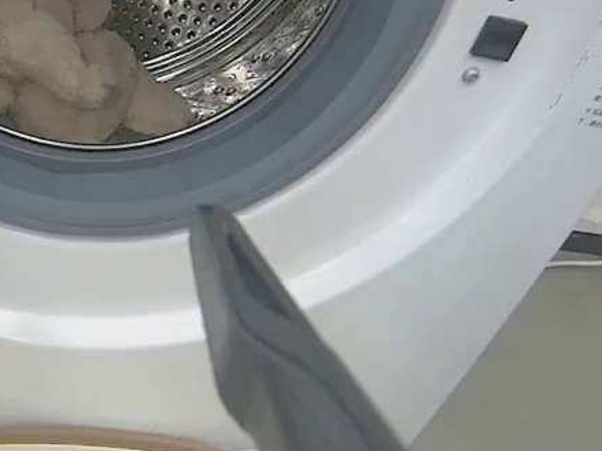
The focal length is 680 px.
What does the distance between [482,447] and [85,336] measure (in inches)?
22.29

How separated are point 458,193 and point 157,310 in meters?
0.20

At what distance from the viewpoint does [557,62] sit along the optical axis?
0.40m

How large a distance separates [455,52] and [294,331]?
33.9 cm

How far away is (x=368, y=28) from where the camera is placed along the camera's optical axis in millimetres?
383

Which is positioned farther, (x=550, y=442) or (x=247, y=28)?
(x=550, y=442)

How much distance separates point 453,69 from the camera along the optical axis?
0.40 metres

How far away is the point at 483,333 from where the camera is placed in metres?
0.51

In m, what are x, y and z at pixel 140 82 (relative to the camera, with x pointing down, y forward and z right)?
(-0.144, 0.663, -0.158)

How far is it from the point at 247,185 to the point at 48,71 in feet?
0.80

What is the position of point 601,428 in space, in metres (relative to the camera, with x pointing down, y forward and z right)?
(0.245, 0.969, 0.348)

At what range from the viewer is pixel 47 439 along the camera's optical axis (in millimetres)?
465

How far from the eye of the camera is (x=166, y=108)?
0.67 metres

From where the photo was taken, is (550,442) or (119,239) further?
(550,442)

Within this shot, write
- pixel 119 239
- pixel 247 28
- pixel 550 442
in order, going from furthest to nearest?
1. pixel 550 442
2. pixel 247 28
3. pixel 119 239

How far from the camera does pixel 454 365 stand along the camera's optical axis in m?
0.53

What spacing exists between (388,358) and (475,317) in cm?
6.1

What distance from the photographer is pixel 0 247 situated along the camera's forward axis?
39.1 cm

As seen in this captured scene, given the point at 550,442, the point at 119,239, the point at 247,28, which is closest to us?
the point at 119,239

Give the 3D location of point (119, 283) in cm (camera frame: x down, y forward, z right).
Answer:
(3.9, 43.1, -11.6)

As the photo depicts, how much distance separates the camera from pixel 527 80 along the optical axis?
41.3 centimetres

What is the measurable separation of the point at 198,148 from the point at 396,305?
16.1 cm
